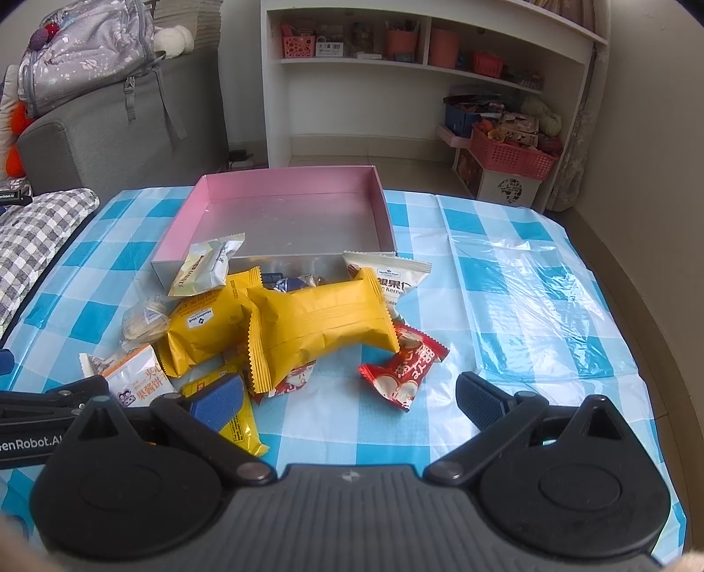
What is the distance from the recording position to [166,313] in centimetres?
25.6

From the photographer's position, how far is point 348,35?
0.86 metres

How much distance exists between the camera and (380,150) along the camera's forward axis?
4.200ft

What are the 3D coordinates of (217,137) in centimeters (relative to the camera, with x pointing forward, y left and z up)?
(102.1, 48.2, 59.1)

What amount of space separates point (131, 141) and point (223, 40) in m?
0.68

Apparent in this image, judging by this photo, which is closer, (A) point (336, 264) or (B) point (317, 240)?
(A) point (336, 264)

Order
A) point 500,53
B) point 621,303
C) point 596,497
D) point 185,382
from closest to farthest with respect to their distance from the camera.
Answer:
point 596,497 < point 185,382 < point 621,303 < point 500,53

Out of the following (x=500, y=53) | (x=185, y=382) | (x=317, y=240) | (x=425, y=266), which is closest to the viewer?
(x=185, y=382)

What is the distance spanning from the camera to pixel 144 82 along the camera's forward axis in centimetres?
51.3

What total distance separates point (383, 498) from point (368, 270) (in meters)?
0.22

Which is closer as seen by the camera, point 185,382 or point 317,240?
point 185,382

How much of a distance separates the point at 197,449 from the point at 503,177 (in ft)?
3.80

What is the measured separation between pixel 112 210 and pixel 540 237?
0.68 metres

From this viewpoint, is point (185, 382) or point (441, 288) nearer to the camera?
point (185, 382)

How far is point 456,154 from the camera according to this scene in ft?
4.01

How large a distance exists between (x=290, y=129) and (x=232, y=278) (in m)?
1.15

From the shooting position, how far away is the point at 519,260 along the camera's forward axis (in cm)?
37.6

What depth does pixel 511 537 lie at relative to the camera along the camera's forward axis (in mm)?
36

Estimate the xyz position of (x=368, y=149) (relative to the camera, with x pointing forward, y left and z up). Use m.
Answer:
(1.279, -0.080, 0.630)

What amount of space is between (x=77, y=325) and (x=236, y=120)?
1.11m

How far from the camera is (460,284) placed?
340 mm

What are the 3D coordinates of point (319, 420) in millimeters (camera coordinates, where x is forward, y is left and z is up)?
(235, 22, -91)

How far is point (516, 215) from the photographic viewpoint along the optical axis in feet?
1.50
